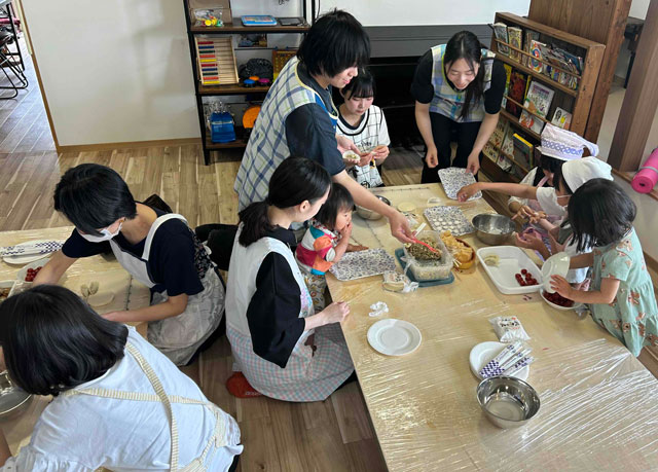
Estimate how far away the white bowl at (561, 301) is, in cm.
160.5
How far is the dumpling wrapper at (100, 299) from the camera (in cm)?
172.0
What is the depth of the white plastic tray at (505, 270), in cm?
180.9
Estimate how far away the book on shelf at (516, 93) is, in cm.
339.8
